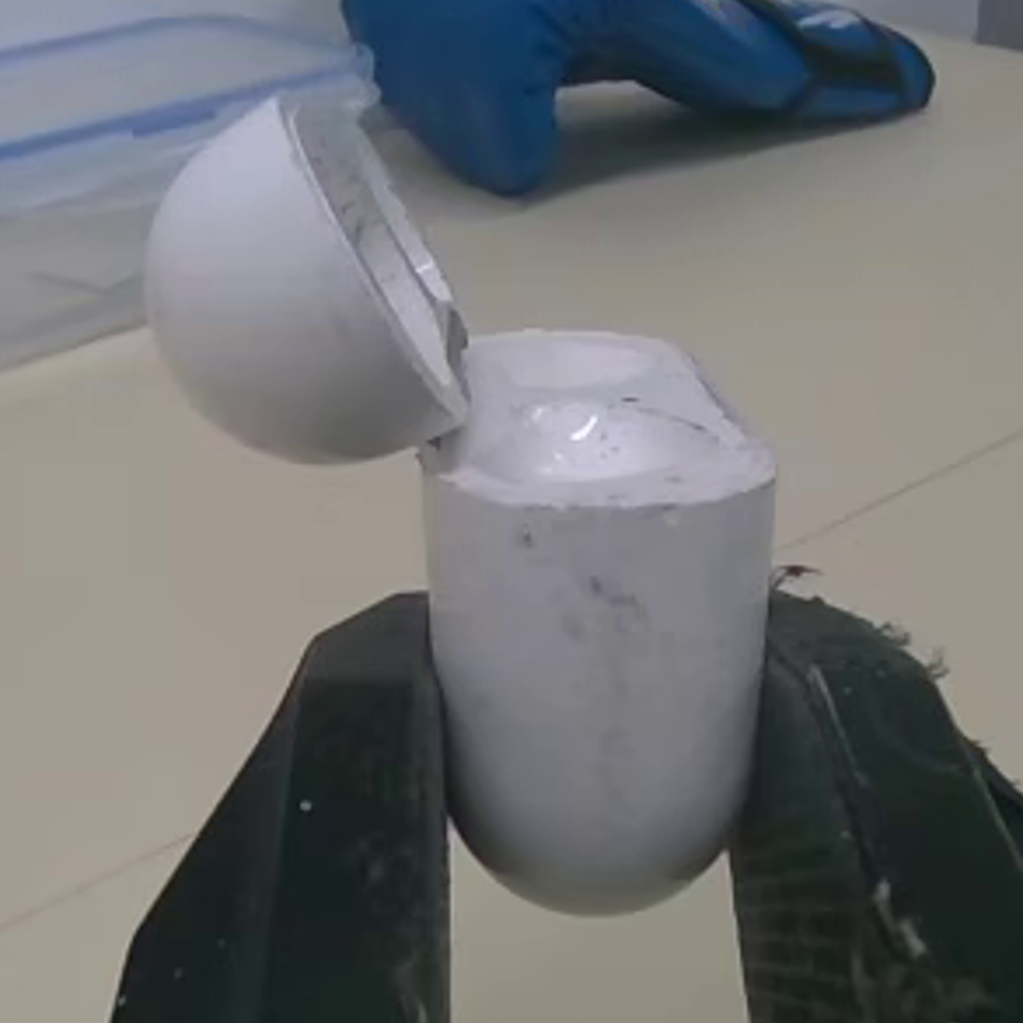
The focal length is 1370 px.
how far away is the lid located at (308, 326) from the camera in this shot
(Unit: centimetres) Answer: approximately 7.4 cm
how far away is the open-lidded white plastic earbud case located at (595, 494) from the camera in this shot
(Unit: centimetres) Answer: approximately 7.3 cm
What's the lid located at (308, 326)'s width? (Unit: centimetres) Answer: approximately 1.7 cm
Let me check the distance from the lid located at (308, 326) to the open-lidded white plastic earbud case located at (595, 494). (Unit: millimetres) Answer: approximately 18 mm
